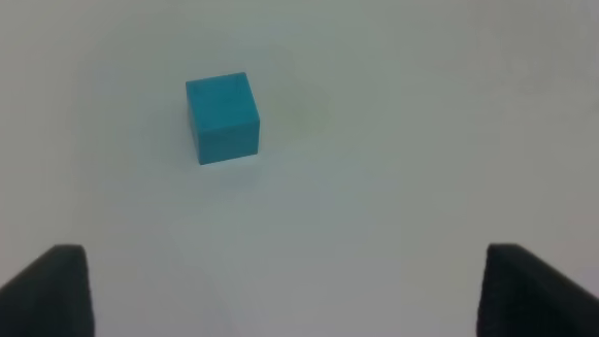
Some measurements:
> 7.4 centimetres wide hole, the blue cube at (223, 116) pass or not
yes
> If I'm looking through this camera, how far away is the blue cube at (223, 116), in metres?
0.373
